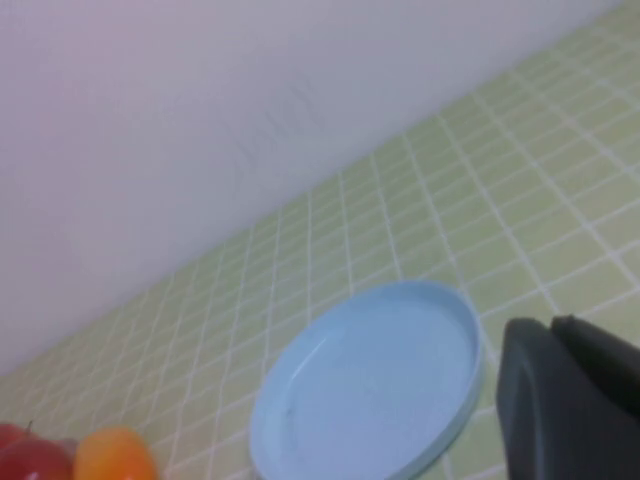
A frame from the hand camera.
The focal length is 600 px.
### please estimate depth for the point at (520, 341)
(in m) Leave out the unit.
0.109

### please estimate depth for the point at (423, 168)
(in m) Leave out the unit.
0.694

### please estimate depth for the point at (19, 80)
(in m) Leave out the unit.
0.741

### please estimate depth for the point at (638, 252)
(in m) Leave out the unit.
0.406

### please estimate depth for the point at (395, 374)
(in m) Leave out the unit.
0.451

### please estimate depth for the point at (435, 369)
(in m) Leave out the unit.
0.429

